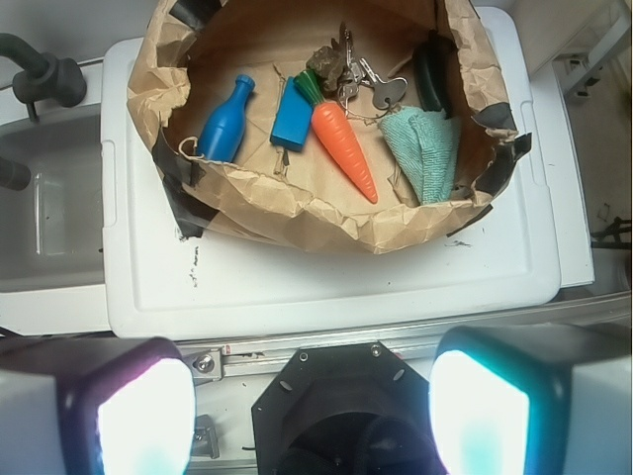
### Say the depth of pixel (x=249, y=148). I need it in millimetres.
The camera is 293 mm from pixel (x=249, y=148).

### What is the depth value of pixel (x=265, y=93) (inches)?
Roughly 11.7 in from the viewpoint.

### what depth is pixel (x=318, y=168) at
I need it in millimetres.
Estimated at 290 mm.

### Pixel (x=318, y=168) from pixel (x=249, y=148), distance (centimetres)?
Roughly 6.5 cm.

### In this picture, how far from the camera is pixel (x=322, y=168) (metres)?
0.290 m or so.

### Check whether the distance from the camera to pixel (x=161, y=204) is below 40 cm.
yes

